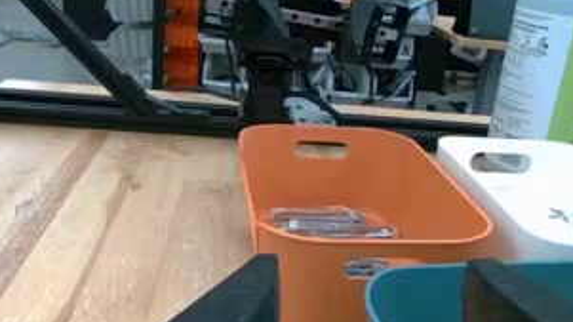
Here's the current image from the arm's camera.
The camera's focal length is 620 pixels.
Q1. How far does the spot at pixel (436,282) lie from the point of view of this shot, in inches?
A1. Around 13.3in.

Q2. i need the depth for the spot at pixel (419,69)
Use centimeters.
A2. Around 248.7cm.

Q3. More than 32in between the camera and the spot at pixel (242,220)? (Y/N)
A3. N.

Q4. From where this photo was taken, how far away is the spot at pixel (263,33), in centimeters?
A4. Around 50.9cm.

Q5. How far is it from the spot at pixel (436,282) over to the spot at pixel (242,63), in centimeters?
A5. Around 41.1cm.

